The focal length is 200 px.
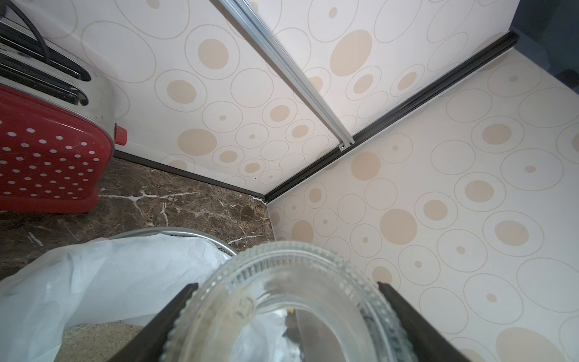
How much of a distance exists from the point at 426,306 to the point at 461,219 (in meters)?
0.25

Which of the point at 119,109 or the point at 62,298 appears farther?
the point at 119,109

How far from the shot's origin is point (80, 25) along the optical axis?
0.32 m

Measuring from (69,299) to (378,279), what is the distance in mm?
704

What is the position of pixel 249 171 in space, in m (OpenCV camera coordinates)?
(-0.143, -0.034, 0.773)

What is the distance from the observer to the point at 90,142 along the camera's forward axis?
29.3 cm

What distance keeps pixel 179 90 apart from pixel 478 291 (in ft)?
2.82

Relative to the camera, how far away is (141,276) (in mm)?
245

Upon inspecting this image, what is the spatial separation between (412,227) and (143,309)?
2.252ft

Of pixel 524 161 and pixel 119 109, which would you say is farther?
pixel 524 161

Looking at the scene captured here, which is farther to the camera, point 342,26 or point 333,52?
point 333,52

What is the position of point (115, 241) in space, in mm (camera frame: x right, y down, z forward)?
(-141, 46, 165)

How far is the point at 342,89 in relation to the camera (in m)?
0.58

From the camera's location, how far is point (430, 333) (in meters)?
0.06

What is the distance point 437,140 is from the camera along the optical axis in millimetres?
647

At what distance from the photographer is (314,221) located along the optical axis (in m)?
0.82

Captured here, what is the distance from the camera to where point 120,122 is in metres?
0.47

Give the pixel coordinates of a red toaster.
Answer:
(47,163)
